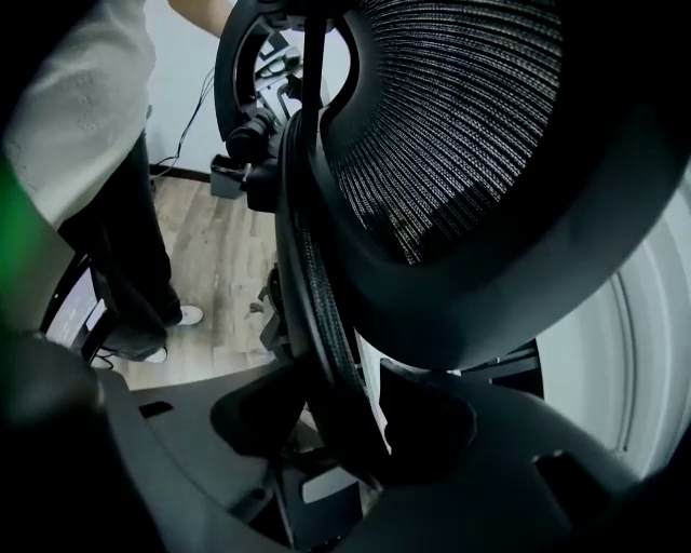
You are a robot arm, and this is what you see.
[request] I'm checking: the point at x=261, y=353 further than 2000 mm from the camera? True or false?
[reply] False.
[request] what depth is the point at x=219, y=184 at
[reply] The depth at the point at x=219, y=184 is 939 mm.
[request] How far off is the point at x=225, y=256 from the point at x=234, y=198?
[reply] The actual distance between the point at x=234, y=198 and the point at x=225, y=256 is close to 556 mm.
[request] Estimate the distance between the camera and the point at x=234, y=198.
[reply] The range from the camera to the point at x=234, y=198 is 1105 mm.
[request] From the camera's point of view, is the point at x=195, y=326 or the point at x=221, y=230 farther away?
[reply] Looking at the point at x=221, y=230 and the point at x=195, y=326, the one further back is the point at x=221, y=230.
